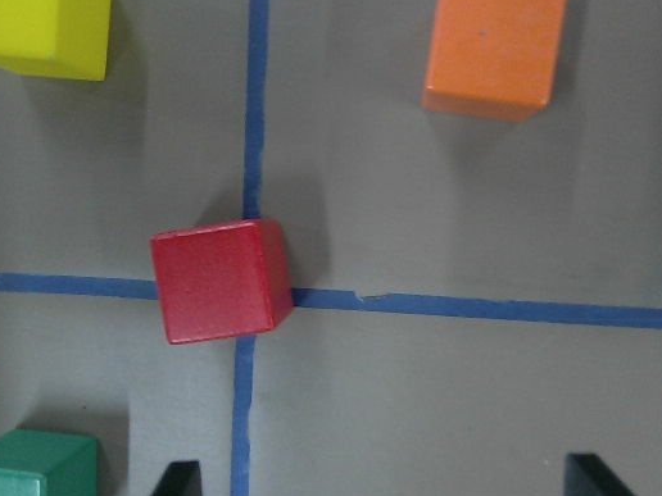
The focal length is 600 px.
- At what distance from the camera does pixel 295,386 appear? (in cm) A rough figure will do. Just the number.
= 31
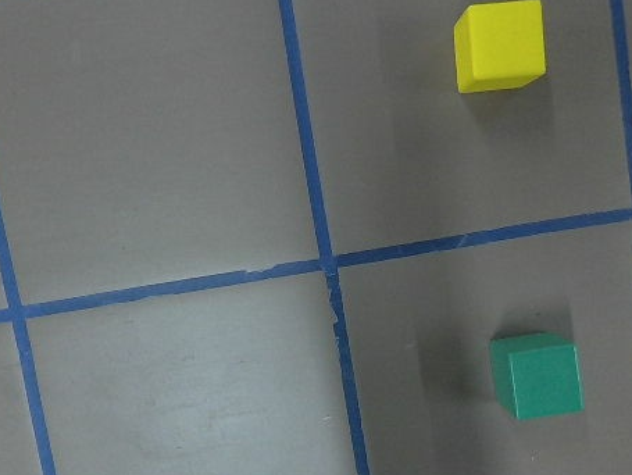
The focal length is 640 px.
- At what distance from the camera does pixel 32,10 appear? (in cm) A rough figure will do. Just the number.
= 48
